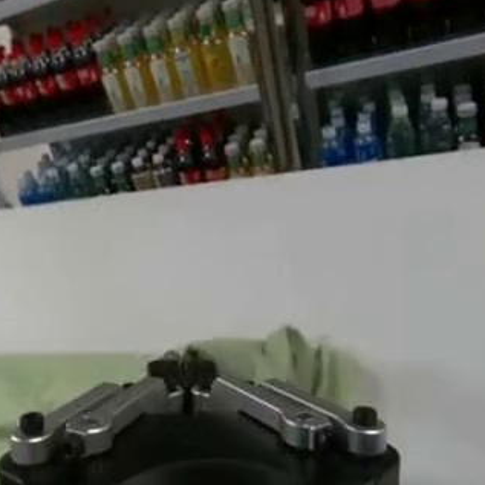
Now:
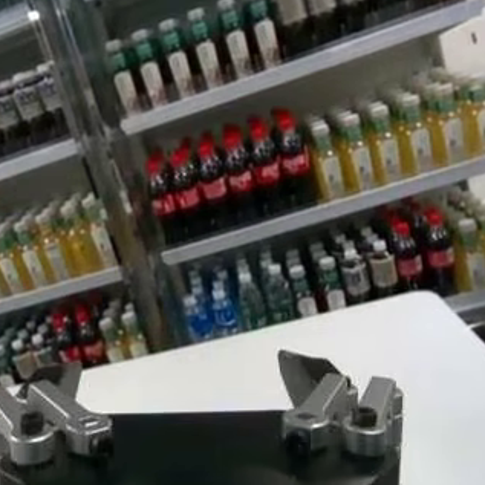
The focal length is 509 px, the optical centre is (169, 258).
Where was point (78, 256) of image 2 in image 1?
[211, 70]
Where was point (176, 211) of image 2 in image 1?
[333, 22]
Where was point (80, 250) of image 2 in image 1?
[213, 63]
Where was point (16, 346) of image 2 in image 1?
[135, 164]
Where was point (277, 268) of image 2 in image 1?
[443, 103]
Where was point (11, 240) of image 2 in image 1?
[139, 47]
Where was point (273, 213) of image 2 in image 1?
[455, 32]
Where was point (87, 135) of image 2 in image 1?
out of view
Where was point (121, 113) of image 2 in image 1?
out of view
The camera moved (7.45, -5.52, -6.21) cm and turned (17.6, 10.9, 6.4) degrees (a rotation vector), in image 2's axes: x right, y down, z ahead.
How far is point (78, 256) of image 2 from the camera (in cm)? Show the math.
Match in image 1: (211, 70)
Lens distortion: small
Corrected for the turn = (211, 70) rotated by (-17.6, -10.9, -6.4) degrees = (102, 236)
Parallax in x = 102 - 78 = 24 px
Pixels from centre = 102 - 169 = -67 px
Depth = (focal length · move right - pixels from centre · move ahead) / parallax = (509 · 7.45 - (-67) · (-6.21)) / 24 = (3792.05 - 416.07) / 24 = 3375.98 / 24 = 140.7 cm
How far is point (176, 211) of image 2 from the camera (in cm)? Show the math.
Match in image 1: (333, 22)
Lens distortion: small
Corrected for the turn = (333, 22) rotated by (-17.6, -10.9, -6.4) degrees = (206, 189)
Parallax in x = 206 - 176 = 30 px
Pixels from centre = 206 - 169 = 37 px
Depth = (focal length · move right - pixels from centre · move ahead) / parallax = (509 · 7.45 - 37 · (-6.21)) / 30 = (3792.05 - (-229.77)) / 30 = 4021.82 / 30 = 134.1 cm
